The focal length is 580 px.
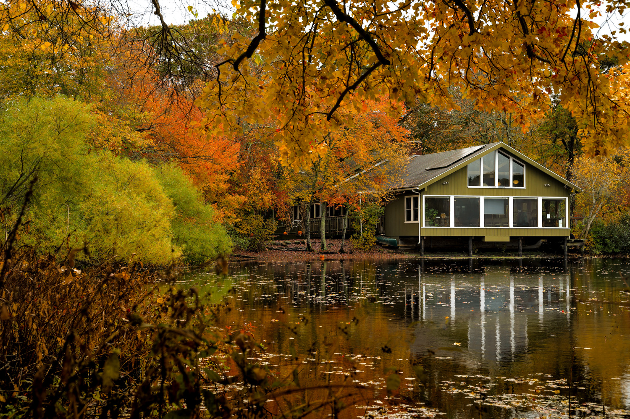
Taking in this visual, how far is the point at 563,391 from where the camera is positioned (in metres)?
6.21

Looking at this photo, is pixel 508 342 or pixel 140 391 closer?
pixel 140 391

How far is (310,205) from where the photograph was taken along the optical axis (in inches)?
1689

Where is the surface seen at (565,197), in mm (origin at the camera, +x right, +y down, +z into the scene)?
(16425, -759, 38094)

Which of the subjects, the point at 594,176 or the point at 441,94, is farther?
the point at 594,176

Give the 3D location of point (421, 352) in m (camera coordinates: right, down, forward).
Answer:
(1.50, 2.01, 8.17)

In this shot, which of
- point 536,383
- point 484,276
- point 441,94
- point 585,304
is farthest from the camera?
point 484,276

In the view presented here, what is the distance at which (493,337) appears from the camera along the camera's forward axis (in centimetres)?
945

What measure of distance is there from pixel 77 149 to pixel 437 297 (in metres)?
10.4

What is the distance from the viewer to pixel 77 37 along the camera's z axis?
27.4ft

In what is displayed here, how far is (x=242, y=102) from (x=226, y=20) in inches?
51.0

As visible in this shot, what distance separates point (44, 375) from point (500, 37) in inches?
229

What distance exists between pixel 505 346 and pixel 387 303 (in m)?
4.84

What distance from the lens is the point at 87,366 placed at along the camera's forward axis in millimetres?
2533

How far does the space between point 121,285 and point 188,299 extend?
23.4ft

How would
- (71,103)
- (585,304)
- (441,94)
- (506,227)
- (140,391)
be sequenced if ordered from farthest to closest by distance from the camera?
(506,227)
(71,103)
(585,304)
(441,94)
(140,391)

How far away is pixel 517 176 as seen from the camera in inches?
1455

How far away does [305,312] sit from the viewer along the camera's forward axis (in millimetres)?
11656

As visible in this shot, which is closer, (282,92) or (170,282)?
(170,282)

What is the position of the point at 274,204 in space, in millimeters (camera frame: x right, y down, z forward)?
(-2579, -304, 36531)

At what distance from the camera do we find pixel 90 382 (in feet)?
19.4

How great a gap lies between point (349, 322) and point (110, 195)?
9.03 meters

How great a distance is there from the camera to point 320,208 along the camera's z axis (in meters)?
42.4
